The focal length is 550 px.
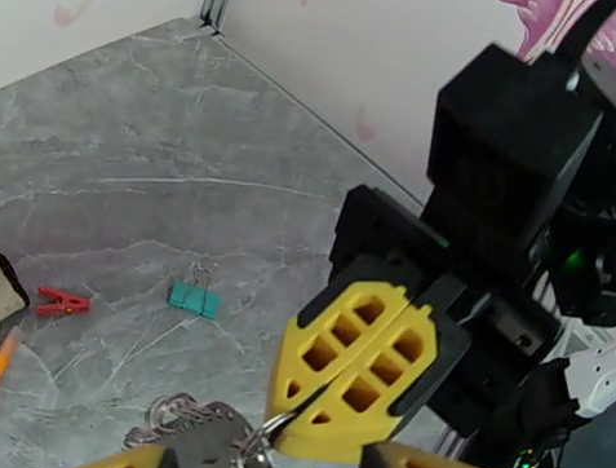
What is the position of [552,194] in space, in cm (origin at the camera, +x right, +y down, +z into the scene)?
(6.7, -1.0, 13.6)

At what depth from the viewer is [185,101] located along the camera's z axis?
2.469ft

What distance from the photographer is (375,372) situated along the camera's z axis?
0.18 metres

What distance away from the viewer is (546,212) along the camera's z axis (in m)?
0.15

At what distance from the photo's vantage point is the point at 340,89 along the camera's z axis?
2.898 ft

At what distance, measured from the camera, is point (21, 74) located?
66.7 centimetres

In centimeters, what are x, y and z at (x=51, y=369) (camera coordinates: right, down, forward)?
(-24.2, 13.2, 46.2)

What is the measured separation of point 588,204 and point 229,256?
17.85 inches

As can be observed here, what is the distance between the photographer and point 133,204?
0.61 meters

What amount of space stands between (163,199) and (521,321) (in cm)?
51.2

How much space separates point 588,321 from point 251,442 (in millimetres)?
203

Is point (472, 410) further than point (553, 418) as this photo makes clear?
No

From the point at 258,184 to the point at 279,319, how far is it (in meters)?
0.20

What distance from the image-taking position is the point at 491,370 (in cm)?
20.4

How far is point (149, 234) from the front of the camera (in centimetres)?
59.7

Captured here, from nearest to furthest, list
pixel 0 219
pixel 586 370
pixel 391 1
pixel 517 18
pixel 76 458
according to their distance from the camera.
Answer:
pixel 76 458 < pixel 586 370 < pixel 0 219 < pixel 517 18 < pixel 391 1

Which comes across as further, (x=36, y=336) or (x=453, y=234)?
(x=36, y=336)
